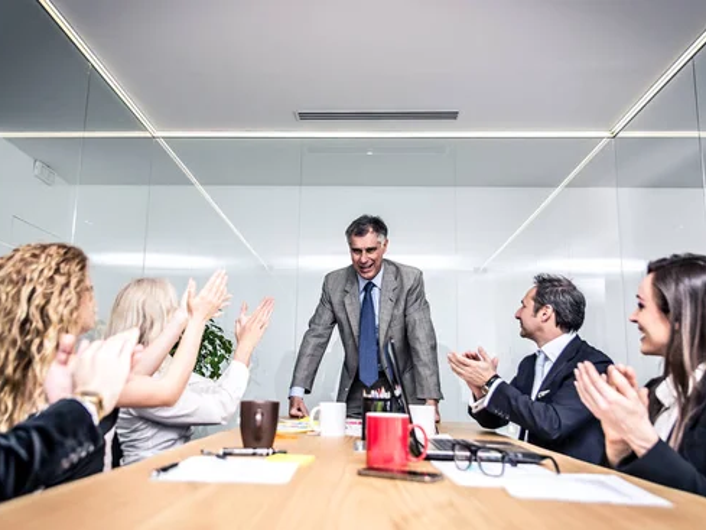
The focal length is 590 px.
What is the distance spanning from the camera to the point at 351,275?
331 centimetres

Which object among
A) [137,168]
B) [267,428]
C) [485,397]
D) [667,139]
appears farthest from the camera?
[137,168]

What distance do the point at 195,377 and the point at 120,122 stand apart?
260 centimetres

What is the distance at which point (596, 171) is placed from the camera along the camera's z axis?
4.66 meters

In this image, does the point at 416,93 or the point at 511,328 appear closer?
the point at 416,93

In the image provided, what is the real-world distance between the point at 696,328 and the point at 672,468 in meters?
0.46

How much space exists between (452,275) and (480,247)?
1.05 ft

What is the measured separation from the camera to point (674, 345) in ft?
4.51

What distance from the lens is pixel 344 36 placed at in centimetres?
323

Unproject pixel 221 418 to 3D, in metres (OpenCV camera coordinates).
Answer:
(-0.41, 0.48, 1.84)

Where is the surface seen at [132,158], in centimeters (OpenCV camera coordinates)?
(-165, -80, 439)

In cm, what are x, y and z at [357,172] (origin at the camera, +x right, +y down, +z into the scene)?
(4, -75, 477)

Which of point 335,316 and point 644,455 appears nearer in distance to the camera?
point 644,455

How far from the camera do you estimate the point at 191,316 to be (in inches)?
59.5

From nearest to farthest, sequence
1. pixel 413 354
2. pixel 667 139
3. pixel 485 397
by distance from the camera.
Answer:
pixel 485 397, pixel 413 354, pixel 667 139

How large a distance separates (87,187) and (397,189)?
2331 millimetres

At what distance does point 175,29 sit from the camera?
321 centimetres

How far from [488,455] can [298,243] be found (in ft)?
12.1

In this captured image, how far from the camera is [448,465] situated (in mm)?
1115

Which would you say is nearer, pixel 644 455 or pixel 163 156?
pixel 644 455

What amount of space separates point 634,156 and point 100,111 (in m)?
3.73

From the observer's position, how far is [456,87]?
3771mm

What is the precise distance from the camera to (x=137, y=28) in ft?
10.6
